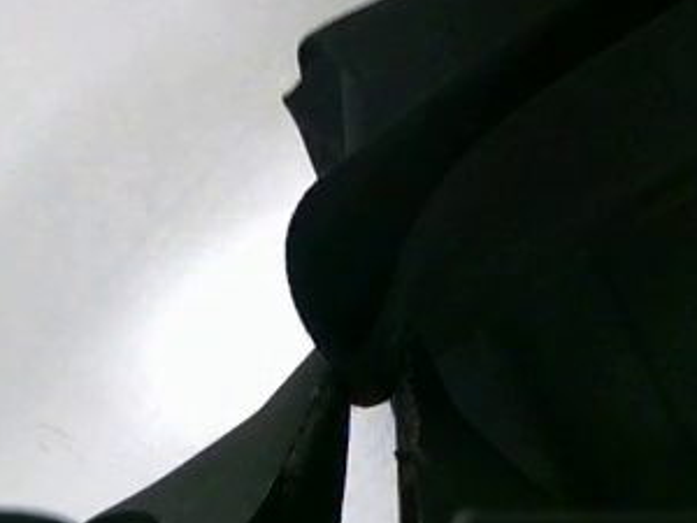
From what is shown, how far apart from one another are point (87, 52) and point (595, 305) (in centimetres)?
16.9

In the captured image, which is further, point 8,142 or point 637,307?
point 8,142

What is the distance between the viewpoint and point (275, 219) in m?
0.281

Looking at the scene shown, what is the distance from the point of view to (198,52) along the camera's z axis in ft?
0.902

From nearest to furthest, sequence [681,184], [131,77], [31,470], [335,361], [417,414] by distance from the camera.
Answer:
1. [417,414]
2. [335,361]
3. [681,184]
4. [131,77]
5. [31,470]

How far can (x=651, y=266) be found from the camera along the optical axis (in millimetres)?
258

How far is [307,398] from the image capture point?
114 millimetres

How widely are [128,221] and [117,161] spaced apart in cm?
1.9

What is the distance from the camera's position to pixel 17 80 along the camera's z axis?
0.284m

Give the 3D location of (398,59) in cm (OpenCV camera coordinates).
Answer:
(1.4, -5.7, 25.6)

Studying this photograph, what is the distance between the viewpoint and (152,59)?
0.909ft

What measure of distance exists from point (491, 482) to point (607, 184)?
0.182 m

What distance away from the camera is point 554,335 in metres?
0.262

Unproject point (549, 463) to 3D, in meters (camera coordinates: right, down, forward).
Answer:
(0.058, 0.058, 0.259)

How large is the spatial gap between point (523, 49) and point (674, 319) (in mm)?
88

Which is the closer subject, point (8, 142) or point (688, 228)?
point (688, 228)

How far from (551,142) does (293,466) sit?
0.174 metres

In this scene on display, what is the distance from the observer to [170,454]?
0.300 m

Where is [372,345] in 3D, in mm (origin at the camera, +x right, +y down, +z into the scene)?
(5, 16, 175)

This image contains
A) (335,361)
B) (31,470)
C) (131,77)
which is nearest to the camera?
(335,361)

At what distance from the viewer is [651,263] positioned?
25.8cm

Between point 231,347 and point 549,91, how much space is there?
0.126m

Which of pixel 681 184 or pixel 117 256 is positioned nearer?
pixel 681 184
